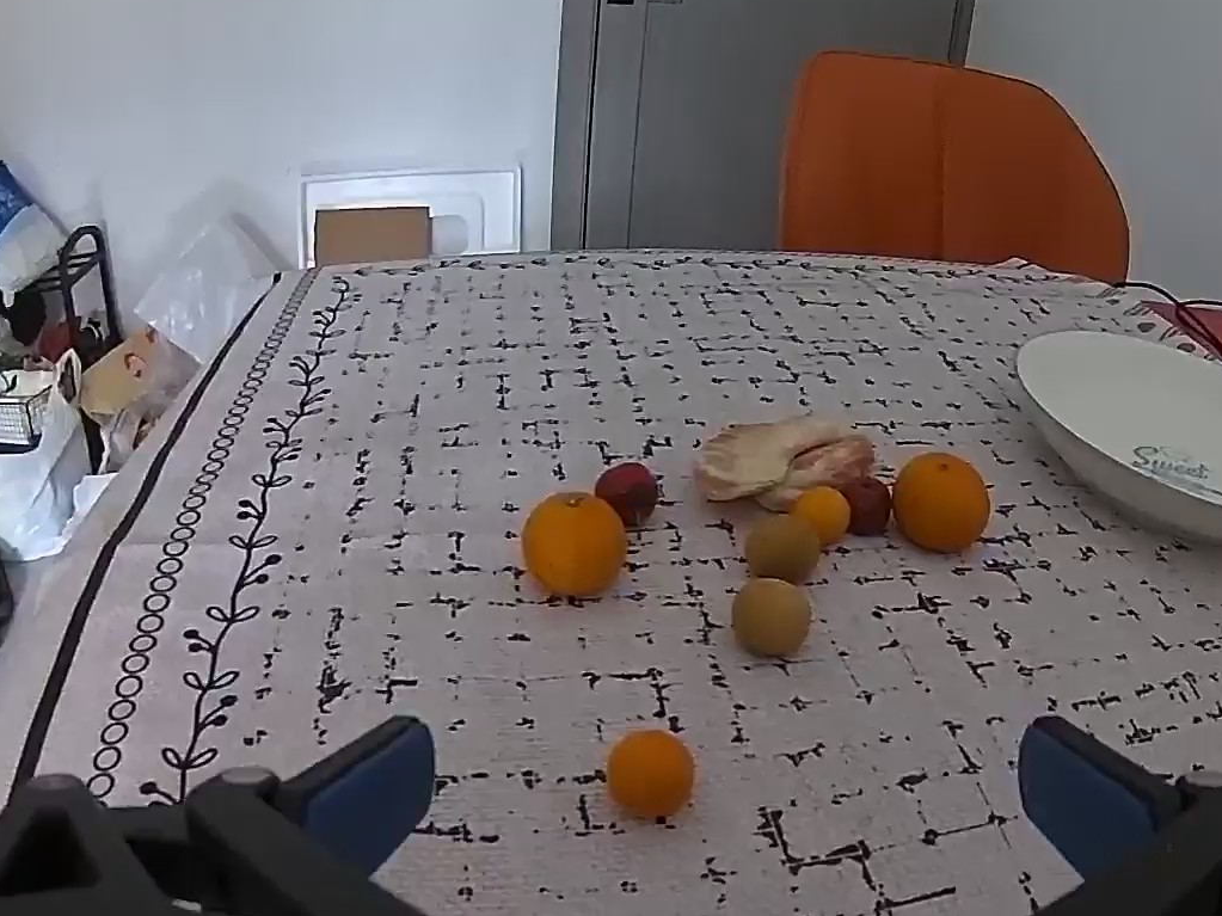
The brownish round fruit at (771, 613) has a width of 26 millimeters.
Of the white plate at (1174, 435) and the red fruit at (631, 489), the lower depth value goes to the red fruit.
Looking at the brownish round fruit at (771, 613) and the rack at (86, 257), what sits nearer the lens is the brownish round fruit.
